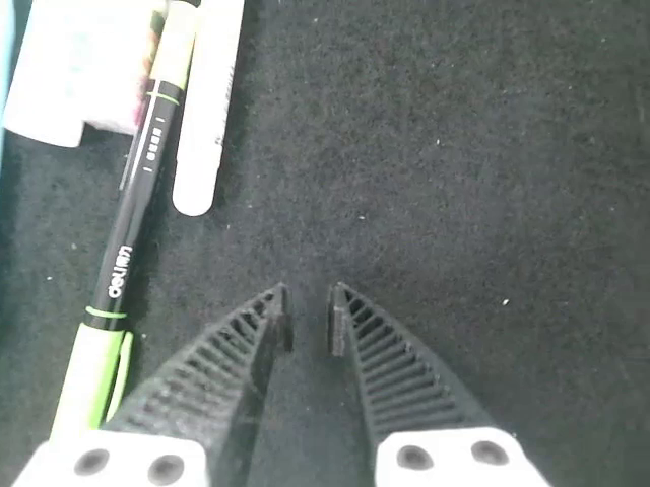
Prompt: What is the distance between the point at (642, 415) and the point at (347, 238), measured point to point?
A: 0.101 m
B: 0.354 m
C: 0.189 m
D: 0.660 m
Response: A

Prompt: Less than 0.2 m between the lens and the point at (68, 212)?
A: Yes
B: No
Response: A

Prompt: In three-dimensional space, how far apart are the point at (642, 438) and the point at (326, 322)?
A: 0.011 m
B: 0.048 m
C: 0.023 m
D: 0.100 m
Response: D

Prompt: Compute the depth of the point at (108, 143) in camera coordinates.
A: 0.315 m
B: 0.151 m
Response: B

Prompt: How far into the scene is the point at (347, 238), counting from the camera?
A: 0.587 m
B: 0.291 m
C: 0.145 m
Response: C

Prompt: What's the camera's distance to the point at (187, 101)?
A: 0.092 m
B: 0.236 m
C: 0.147 m
Response: C

Prompt: Camera distance of the point at (326, 322)?
A: 0.220 m
B: 0.336 m
C: 0.095 m
D: 0.144 m
Response: D

Prompt: Distance of the point at (642, 438) from the lens?
A: 0.016 m
B: 0.136 m
C: 0.066 m
D: 0.032 m
Response: B

